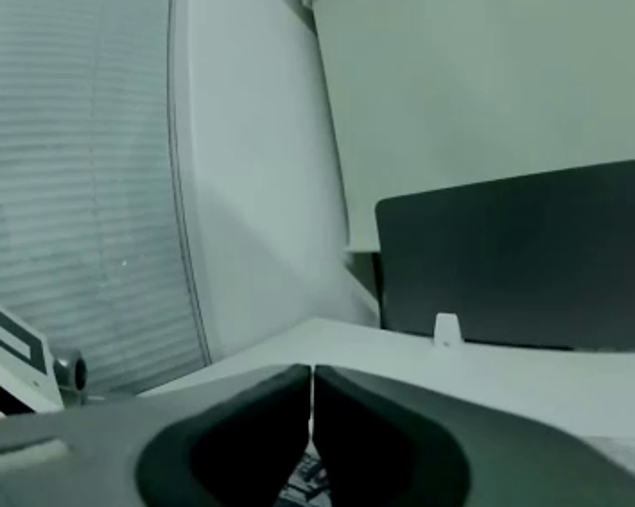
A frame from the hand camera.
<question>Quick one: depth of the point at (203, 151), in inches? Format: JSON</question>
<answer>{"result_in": 19.4}</answer>
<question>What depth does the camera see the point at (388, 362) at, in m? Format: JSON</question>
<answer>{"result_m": 0.407}</answer>
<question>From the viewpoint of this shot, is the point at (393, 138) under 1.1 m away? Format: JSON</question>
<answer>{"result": true}</answer>
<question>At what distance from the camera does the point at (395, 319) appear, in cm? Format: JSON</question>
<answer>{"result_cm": 47.9}</answer>
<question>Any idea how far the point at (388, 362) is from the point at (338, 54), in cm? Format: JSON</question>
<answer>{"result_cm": 76.6}</answer>
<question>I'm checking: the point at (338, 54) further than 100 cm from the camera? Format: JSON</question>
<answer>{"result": false}</answer>
